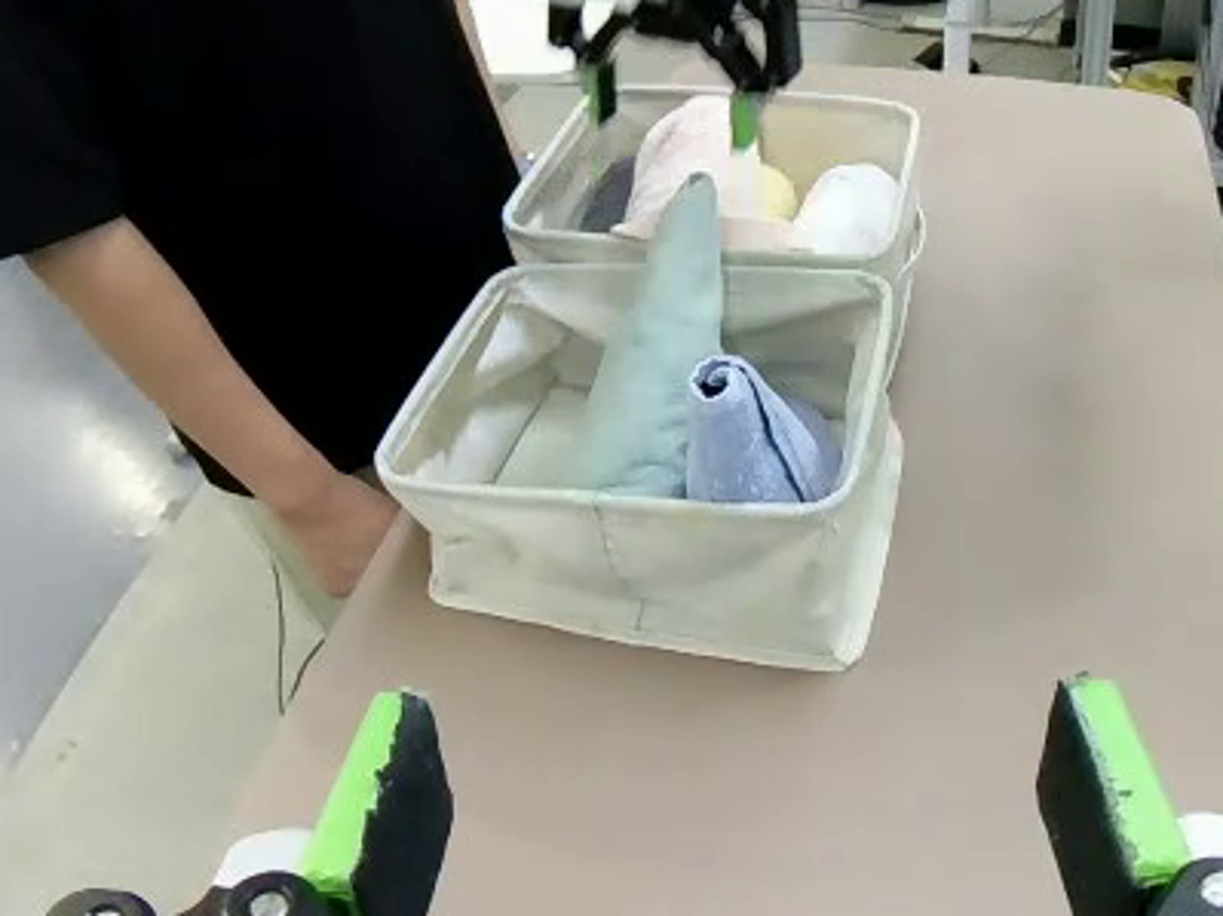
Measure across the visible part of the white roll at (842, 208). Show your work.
Real span ~ 7.3 cm
Opposite edges: (805, 201), (898, 220)
Span in the image = sqrt((898 - 805)**2 + (220 - 201)**2) = 95 px
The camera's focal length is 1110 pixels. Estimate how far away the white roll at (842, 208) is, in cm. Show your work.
Depth = focal length * real span / span in the image = 1110 * 7.3 / 95 = 85.3 cm
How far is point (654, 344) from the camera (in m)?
0.67
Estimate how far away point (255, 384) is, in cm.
79.1
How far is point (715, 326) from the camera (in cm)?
68.2
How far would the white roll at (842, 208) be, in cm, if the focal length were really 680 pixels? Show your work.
Depth = focal length * real span / span in the image = 680 * 7.3 / 95 = 52.3 cm
